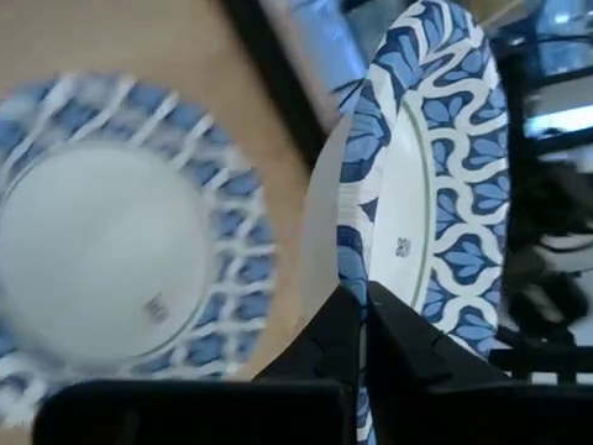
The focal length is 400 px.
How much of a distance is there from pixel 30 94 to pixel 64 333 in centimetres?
12.1

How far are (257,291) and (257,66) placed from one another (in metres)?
0.32

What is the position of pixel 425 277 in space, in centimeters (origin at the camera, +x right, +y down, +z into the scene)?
(6.2, 2.6, 18.8)

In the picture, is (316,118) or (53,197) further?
(316,118)

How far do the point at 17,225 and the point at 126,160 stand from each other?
70mm

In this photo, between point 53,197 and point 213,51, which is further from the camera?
point 213,51

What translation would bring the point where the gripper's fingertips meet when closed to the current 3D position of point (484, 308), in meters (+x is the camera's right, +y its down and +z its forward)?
(0.073, 0.020, 0.074)

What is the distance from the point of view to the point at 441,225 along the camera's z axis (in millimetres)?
195

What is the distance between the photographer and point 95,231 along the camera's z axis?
233 millimetres

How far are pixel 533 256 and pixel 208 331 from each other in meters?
0.28

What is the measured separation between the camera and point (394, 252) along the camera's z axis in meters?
0.18

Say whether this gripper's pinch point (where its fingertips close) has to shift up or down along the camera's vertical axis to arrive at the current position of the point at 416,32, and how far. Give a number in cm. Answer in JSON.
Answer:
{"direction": "up", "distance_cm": 8.2}

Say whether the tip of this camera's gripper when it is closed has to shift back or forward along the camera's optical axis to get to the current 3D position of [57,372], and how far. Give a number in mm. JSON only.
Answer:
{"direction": "forward", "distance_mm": 92}

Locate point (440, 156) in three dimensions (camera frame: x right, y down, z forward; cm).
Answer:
(7.1, -3.3, 19.5)

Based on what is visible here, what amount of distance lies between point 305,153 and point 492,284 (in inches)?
15.71

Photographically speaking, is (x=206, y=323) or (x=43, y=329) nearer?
(x=43, y=329)

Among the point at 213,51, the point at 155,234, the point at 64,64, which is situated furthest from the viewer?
the point at 213,51

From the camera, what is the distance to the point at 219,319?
283mm

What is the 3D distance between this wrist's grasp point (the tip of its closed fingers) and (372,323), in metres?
0.03

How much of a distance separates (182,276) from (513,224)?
0.960ft

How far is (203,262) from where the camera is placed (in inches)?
11.24

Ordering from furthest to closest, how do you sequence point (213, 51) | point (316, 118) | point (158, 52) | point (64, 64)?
point (316, 118)
point (213, 51)
point (158, 52)
point (64, 64)

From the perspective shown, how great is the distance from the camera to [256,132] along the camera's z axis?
1.575 feet

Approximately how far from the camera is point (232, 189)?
0.30 metres

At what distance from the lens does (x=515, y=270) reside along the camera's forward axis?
332 millimetres

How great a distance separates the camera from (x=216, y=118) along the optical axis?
42.6 cm

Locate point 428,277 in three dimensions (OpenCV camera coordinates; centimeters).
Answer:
(6.3, 2.6, 18.8)
